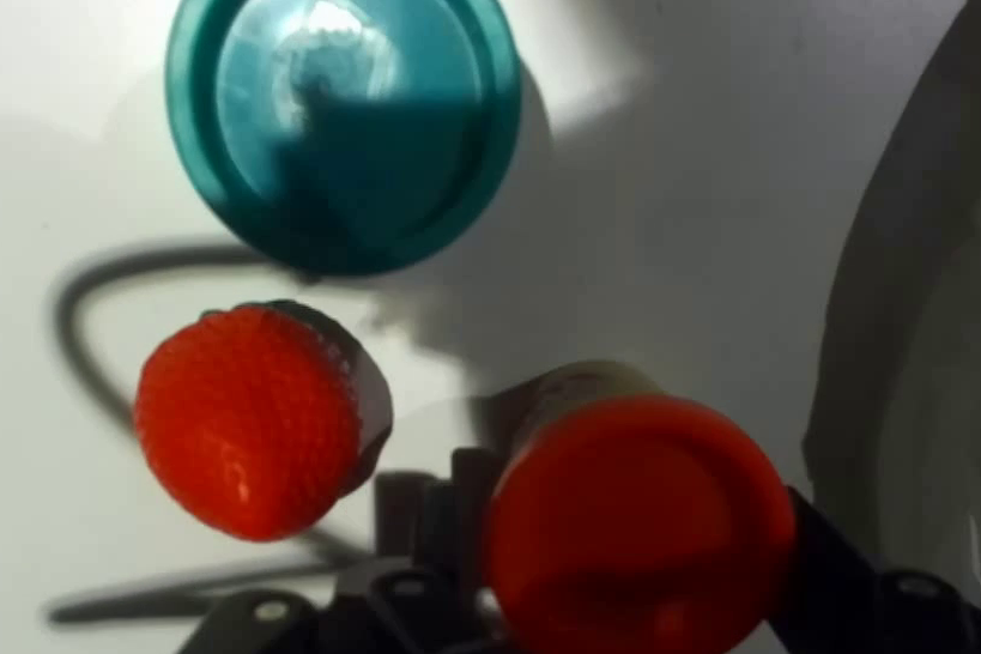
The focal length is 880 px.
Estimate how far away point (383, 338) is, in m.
0.195
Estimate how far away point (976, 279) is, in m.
0.176
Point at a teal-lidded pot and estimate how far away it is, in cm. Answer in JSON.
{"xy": [344, 82], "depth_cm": 12.8}
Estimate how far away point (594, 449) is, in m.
0.142
